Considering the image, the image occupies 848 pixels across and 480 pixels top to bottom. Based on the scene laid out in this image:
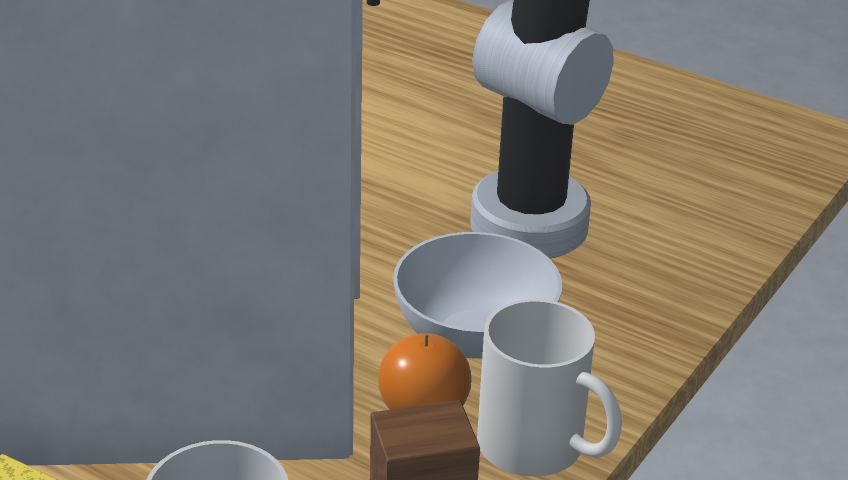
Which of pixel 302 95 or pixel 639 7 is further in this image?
pixel 639 7

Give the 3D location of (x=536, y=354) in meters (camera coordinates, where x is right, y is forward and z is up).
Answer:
(0.082, 1.169, -0.084)

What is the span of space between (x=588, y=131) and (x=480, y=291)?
0.981 ft

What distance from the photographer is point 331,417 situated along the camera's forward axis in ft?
3.689

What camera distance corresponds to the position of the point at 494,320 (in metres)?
1.129

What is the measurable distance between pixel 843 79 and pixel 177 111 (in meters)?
2.722

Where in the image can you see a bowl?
(469, 283)

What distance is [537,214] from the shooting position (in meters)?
1.351

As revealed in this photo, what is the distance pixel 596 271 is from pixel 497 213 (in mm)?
97

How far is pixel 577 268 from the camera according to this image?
134.9 cm

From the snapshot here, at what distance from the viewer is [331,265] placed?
1049 mm

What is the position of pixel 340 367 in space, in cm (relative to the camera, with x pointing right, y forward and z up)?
(-5.7, 109.9, -8.8)

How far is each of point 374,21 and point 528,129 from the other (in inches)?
17.77

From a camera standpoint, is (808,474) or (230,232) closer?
(230,232)

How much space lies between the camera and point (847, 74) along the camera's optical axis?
137.30 inches

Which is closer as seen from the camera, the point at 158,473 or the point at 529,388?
the point at 158,473

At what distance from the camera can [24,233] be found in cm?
101.9

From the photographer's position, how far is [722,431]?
2.510 m
